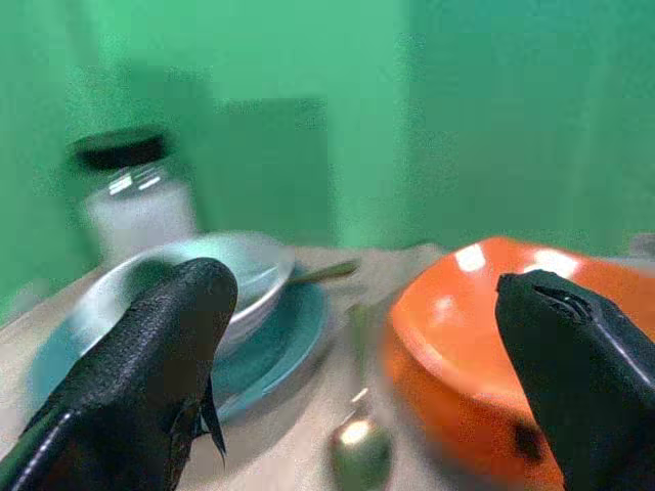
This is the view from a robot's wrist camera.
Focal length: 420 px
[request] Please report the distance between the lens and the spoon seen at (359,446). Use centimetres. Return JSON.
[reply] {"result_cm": 24.6}
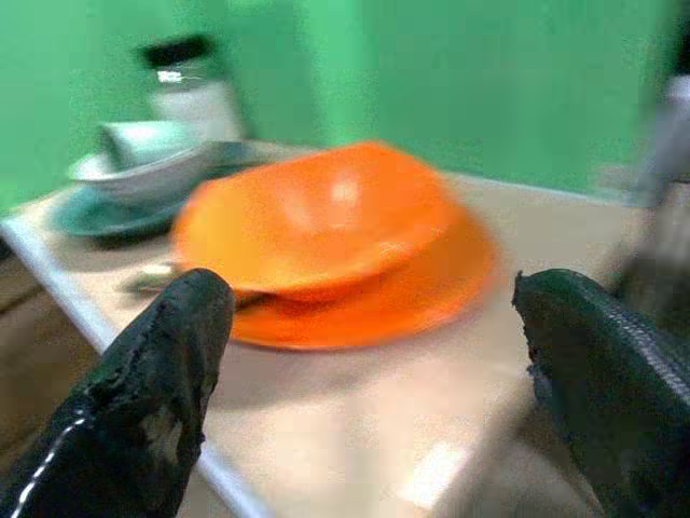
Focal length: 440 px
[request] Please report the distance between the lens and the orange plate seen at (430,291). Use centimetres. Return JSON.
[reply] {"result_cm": 26.5}
